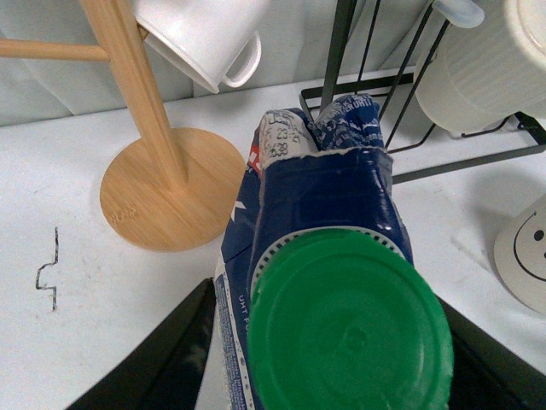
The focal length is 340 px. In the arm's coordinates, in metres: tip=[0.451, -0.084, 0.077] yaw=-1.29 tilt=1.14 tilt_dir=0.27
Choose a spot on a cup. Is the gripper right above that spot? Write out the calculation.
Cup: at (200, 34)
Spot straight below the gripper: (302, 281)
Error right in the picture ~ -0.049 m
Error up in the picture ~ 0.143 m
Picture right, in the arm's axes = (cos(yaw), sin(yaw)) = (cos(-1.29), sin(-1.29)) = (0.277, -0.961)
Picture up, in the arm's axes = (-sin(yaw), cos(yaw)) = (0.961, 0.277)
Move = error right * picture right + error up * picture up = -0.049 * (0.277, -0.961) + 0.143 * (0.961, 0.277) = (0.124, 0.087) m
New position = tip + move = (0.451, -0.084) + (0.124, 0.087) = (0.575, 0.003) m
Distance to move = sqrt(0.124**2 + 0.087**2) = 0.151 m
Lined up (within 0.02 m)? 0.151 >= 0.02, so no
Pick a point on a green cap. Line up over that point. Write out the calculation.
Green cap: at (350, 329)
Spot straight below the gripper: (302, 281)
Error right in the picture ~ 0.002 m
Error up in the picture ~ -0.025 m
Picture right, in the arm's axes = (cos(yaw), sin(yaw)) = (cos(-1.29), sin(-1.29)) = (0.277, -0.961)
Picture up, in the arm's axes = (-sin(yaw), cos(yaw)) = (0.961, 0.277)
Move = error right * picture right + error up * picture up = 0.002 * (0.277, -0.961) + (-0.025) * (0.961, 0.277) = (-0.023, -0.009) m
New position = tip + move = (0.451, -0.084) + (-0.023, -0.009) = (0.428, -0.093) m
Distance to move = sqrt((-0.023)**2 + (-0.009)**2) = 0.025 m
Already lined up (within 0.02 m)? 0.025 >= 0.02, so no
